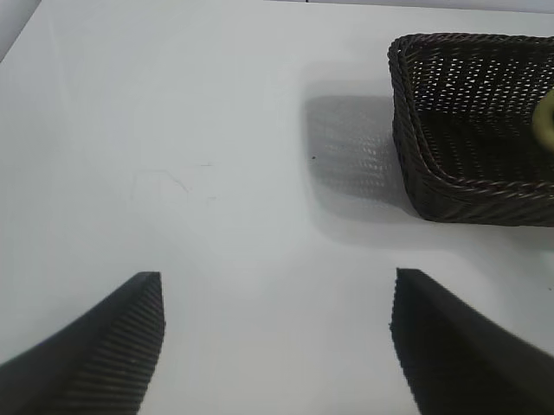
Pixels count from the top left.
### Locate the basket with one point. Not visible? Then just say skip.
(433,173)

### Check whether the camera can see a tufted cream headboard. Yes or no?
No

### For this image, is the camera closer to point (2,15) or not, when compared with point (330,127)? Yes or no?
No

